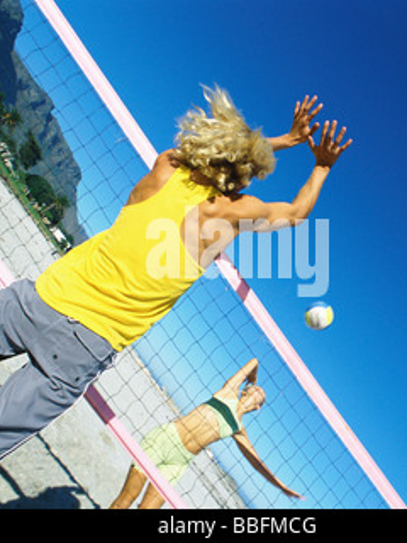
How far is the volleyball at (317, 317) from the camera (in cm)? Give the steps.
Endpoints: (304, 315), (334, 315)
Actual span ≈ 29.2 cm
Span in pixels = 334 − 304 = 30 px
Focal length ≈ 450 px
Distance from the camera = focal length × actual span / span in pixels = 450 × 29.2 / 30 = 438.0 cm
